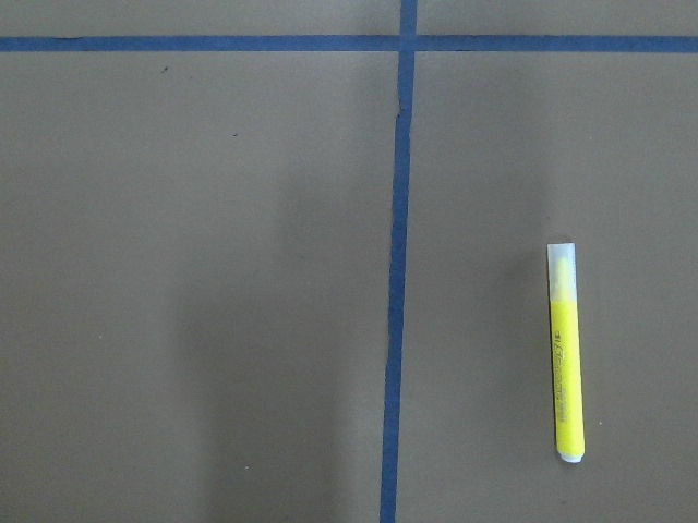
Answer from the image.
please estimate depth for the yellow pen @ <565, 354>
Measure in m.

Its depth is about 0.309m.

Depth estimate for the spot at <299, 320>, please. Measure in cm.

I'd estimate 33.0cm.

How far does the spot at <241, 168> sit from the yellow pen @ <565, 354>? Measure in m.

I'd say 0.237m.

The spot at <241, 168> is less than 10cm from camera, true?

No

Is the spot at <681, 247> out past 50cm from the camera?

No

